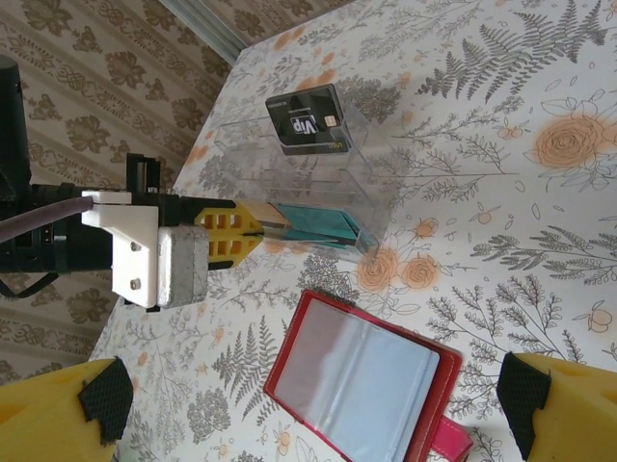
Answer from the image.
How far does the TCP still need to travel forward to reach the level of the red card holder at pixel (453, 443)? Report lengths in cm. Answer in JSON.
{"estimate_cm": 8.6}

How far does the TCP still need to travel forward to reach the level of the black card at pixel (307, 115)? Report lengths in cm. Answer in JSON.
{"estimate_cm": 25.7}

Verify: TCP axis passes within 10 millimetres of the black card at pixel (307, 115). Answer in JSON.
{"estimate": false}

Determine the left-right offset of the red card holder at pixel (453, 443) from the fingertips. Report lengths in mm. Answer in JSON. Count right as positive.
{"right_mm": 89}

